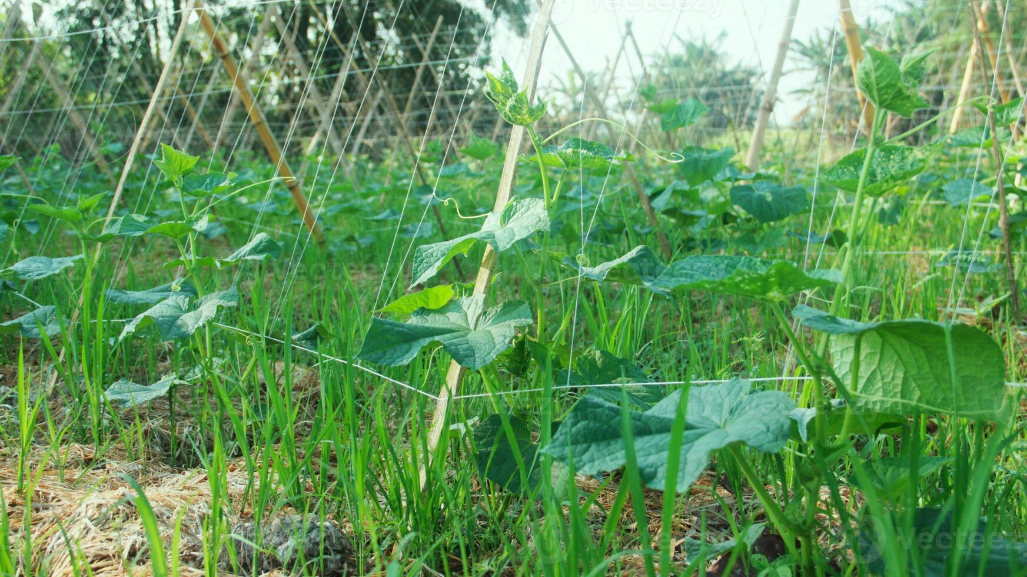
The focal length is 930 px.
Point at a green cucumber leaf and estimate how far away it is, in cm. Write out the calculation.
Position in the image: (657, 422)
Endpoints: (542, 448), (789, 416)
Size in the image = √((789 - 542)² + (448 - 416)²) = 249 px
True size ≈ 16.9 cm
Distance from the camera = focal length · true size / size in the image = 930 · 16.9 / 249 = 63.1 cm
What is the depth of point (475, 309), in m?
0.819
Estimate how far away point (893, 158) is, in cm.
69.5
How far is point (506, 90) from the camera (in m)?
0.796
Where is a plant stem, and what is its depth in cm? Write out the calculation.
Position in the image: (766, 498)
Endpoints: (730, 444), (794, 547)
Size in the image = √((794 - 730)² + (547 - 444)²) = 121 px
True size ≈ 8.6 cm
Distance from the camera = focal length · true size / size in the image = 930 · 8.6 / 121 = 66.1 cm
